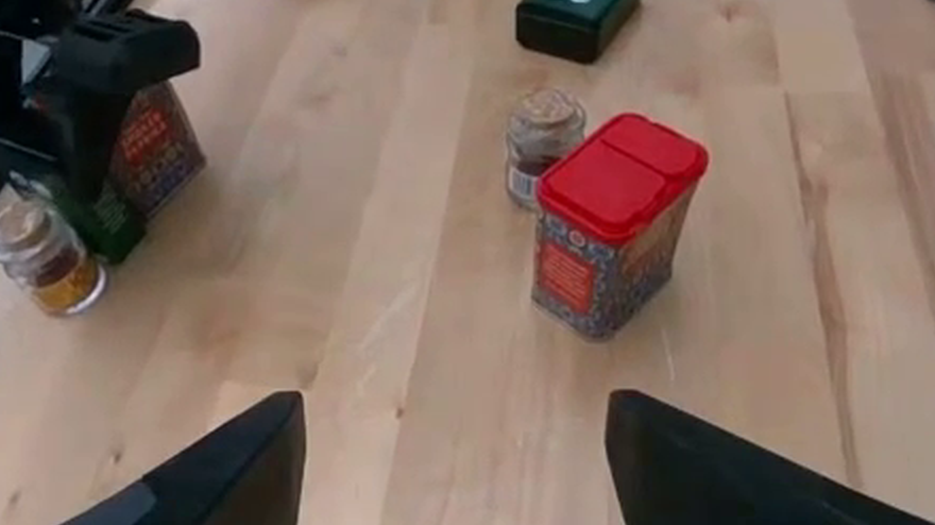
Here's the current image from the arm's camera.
The actual length of the jar seen at (37, 249) is close to 6 cm.
Side to side, the width of the jar seen at (37, 249) is about 4 cm.
Out of the dark black-green tin seen at (581, 3) and the jar seen at (37, 249), the one further from the camera is the dark black-green tin.
